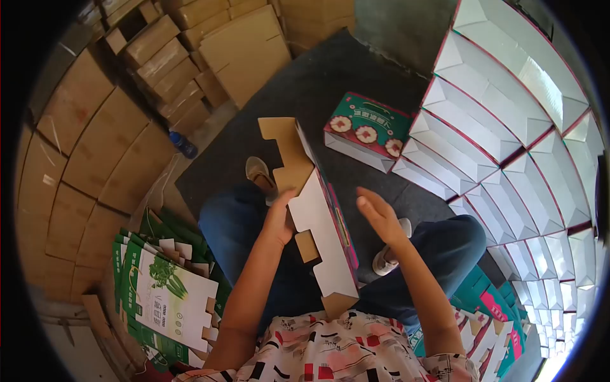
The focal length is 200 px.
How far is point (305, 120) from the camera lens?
3.418ft

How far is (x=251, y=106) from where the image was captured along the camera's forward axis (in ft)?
3.198

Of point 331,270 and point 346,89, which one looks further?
point 346,89

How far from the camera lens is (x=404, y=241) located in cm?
31.9

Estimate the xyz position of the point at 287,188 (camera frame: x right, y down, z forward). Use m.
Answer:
(-0.048, -0.021, 0.375)

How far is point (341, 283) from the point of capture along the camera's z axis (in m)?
0.377

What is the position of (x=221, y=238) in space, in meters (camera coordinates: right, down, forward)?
(-0.188, 0.079, 0.365)

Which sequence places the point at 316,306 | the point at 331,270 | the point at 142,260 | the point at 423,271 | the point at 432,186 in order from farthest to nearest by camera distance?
the point at 432,186, the point at 142,260, the point at 316,306, the point at 331,270, the point at 423,271

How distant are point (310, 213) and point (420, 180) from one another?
633 millimetres

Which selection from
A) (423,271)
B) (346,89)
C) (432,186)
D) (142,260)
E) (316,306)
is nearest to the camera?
(423,271)

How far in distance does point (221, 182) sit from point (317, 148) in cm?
54.3

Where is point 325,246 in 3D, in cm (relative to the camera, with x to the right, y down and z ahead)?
(2.5, 9.2, 38.4)

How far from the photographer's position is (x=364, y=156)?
0.806 metres

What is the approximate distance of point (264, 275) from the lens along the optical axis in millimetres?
328

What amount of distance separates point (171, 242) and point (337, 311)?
65.8 cm

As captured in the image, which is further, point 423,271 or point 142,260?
point 142,260

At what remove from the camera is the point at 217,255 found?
37.9cm

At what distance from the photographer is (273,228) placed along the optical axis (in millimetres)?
344

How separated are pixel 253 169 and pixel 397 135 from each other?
63.2cm

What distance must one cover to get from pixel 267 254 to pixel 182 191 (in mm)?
766

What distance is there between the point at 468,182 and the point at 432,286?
0.542 m

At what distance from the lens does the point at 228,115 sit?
3.133ft

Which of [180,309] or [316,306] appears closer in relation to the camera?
[316,306]
